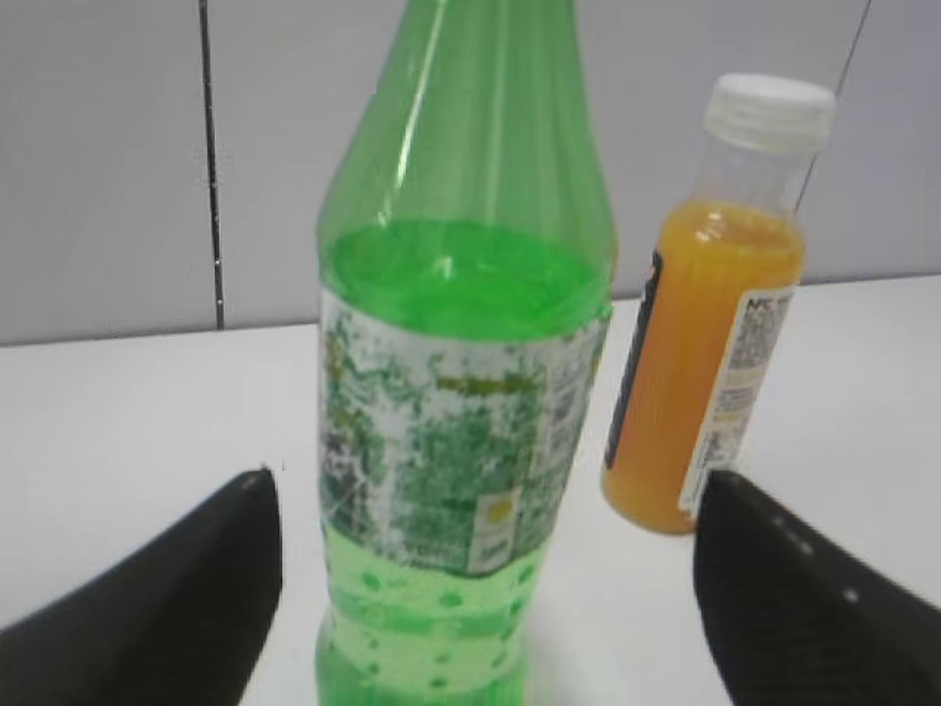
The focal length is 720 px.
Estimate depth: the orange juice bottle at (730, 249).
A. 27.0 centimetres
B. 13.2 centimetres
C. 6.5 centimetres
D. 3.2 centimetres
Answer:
A.
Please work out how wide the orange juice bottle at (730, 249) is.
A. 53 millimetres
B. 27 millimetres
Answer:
A.
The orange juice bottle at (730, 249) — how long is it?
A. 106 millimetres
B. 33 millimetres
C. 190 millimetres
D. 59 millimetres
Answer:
C.
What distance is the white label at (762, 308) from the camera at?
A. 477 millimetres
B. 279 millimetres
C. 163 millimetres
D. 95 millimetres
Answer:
B.
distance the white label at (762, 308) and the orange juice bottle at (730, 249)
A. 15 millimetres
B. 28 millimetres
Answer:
B.
